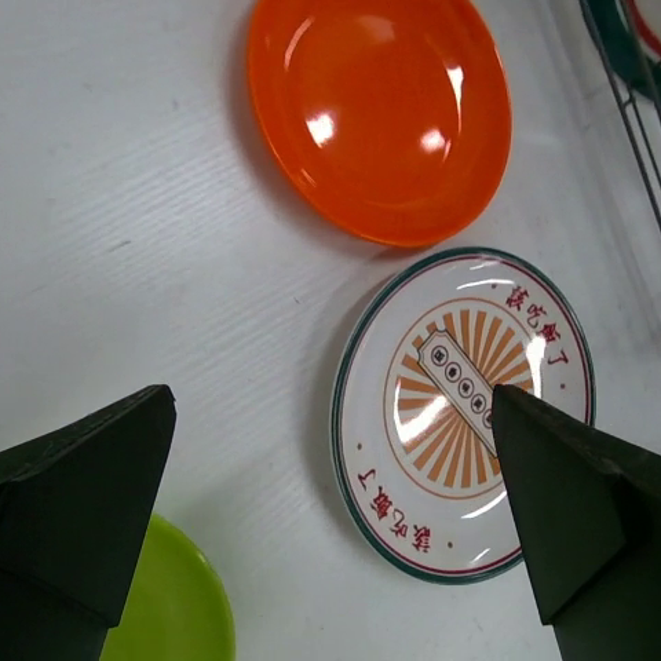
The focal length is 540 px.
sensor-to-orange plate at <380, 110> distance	27 cm
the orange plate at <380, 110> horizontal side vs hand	right
